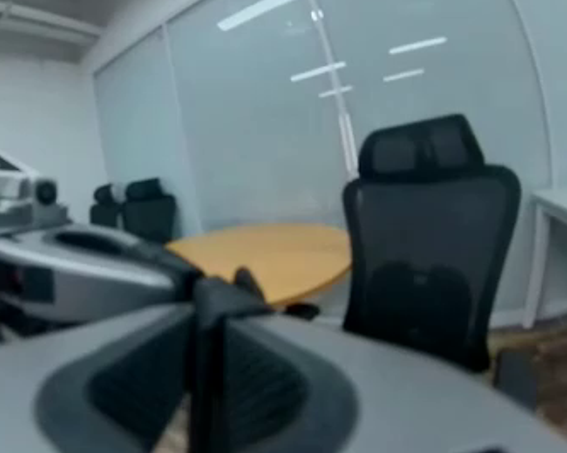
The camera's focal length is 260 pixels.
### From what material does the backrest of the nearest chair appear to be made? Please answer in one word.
Mesh

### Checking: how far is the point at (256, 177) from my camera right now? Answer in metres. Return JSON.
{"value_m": 1.56}

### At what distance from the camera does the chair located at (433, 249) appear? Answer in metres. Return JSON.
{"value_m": 0.74}

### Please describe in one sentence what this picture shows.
The picture shows an office-like room with black high-backed chairs, a rounded wooden-toned table and frosted partition panels, viewed past grey and black gripper parts in the foreground.

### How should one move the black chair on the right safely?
Hold it firmly by the sturdy frame of its backrest and move it slowly, keeping it clear of the table.

